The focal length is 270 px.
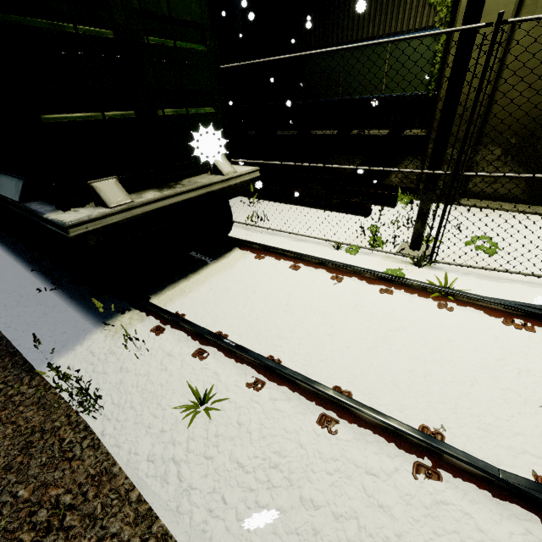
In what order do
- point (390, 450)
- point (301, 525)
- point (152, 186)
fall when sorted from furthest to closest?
point (152, 186)
point (390, 450)
point (301, 525)

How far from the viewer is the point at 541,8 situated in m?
5.27

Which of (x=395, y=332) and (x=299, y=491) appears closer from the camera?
(x=299, y=491)

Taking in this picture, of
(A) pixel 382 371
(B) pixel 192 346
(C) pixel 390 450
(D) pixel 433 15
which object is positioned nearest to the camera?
(C) pixel 390 450

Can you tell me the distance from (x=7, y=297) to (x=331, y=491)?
5.17m

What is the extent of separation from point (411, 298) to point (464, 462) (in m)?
2.06

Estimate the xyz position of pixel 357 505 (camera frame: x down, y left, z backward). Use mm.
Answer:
(1525, -565, -1765)

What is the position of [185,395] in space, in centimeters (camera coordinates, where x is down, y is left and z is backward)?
(116, 79, -252)

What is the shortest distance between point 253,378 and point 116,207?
2.26m

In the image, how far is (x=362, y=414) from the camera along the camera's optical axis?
7.07 ft

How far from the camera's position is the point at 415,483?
5.98ft

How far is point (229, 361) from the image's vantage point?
278cm

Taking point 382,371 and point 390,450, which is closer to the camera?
point 390,450

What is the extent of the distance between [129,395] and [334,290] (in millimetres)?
2704

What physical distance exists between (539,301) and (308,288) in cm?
262

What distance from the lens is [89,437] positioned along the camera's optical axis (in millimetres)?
2375

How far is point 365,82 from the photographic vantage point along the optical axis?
9.05 metres

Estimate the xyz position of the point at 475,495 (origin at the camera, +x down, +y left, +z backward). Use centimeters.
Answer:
(145, -132, -175)

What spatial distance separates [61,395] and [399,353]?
345cm

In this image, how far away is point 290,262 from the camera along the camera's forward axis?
4.49 metres

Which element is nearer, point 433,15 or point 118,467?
point 118,467

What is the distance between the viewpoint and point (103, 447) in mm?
2303

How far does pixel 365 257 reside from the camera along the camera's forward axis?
466 cm
